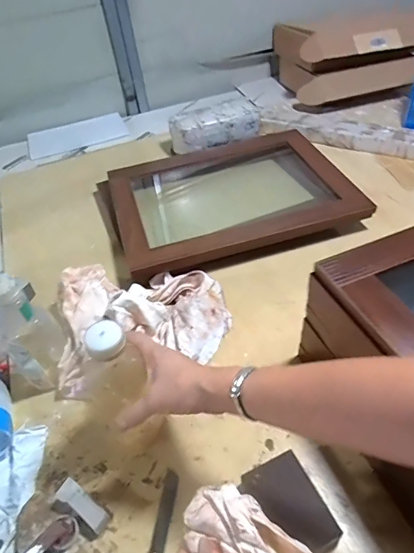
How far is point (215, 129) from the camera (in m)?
0.98
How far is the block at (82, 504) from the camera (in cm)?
46.7
